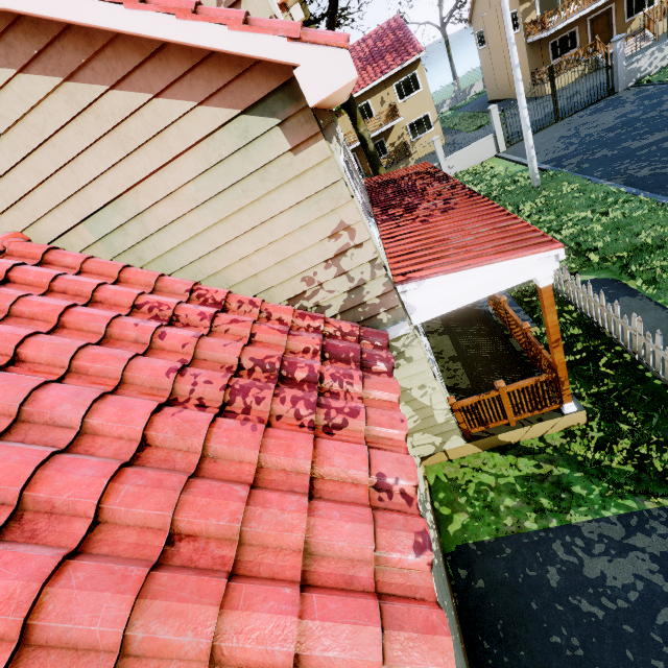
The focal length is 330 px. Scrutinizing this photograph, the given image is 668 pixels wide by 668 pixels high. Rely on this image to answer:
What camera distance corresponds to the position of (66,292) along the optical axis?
3.51 m

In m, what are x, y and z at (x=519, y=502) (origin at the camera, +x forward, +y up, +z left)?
(5.31, -2.68, -2.94)

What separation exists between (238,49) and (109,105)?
151cm

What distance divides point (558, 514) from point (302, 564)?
4696mm

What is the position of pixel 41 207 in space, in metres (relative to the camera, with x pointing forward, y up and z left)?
(3.89, 1.48, 3.41)

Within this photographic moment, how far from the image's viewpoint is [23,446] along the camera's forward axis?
84.6 inches

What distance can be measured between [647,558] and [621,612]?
2.45 feet

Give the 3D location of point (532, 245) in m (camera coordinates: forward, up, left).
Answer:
(4.27, 1.13, -2.54)

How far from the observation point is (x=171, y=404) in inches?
110

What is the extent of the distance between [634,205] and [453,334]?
7.15 meters

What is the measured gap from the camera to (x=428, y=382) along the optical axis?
5.29 m

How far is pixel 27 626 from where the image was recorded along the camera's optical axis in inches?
60.9

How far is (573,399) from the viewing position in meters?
5.77

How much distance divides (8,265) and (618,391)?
8886 millimetres

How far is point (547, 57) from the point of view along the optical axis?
25.3 m

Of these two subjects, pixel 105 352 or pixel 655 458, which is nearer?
pixel 105 352

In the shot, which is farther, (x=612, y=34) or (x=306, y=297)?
(x=612, y=34)

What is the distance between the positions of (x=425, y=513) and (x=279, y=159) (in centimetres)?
522

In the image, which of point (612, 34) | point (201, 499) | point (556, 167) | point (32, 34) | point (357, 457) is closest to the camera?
point (201, 499)

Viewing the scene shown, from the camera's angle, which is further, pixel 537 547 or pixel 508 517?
pixel 508 517

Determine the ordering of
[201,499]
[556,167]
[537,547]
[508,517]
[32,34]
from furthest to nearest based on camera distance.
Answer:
[556,167]
[508,517]
[537,547]
[32,34]
[201,499]

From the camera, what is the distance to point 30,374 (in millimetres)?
2637

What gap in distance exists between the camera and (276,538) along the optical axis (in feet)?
7.00
